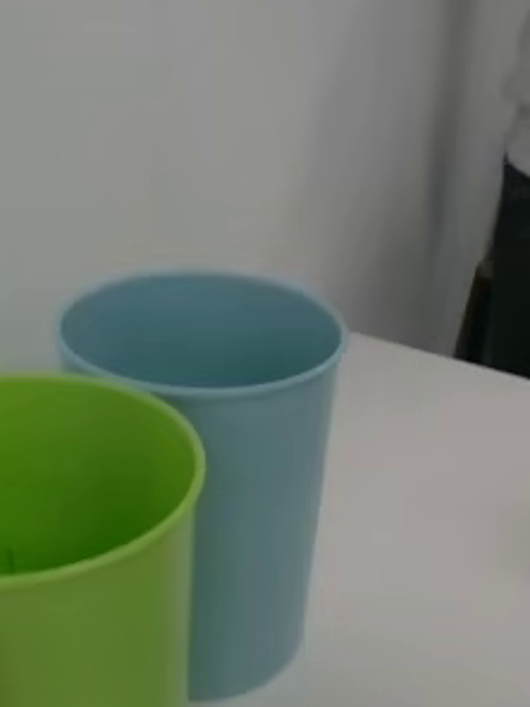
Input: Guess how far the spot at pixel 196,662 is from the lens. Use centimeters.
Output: About 54.9 cm.
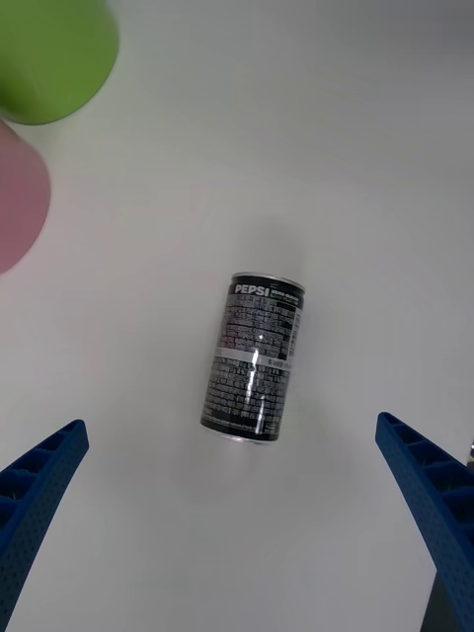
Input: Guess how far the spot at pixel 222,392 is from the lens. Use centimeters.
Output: About 24.3 cm.
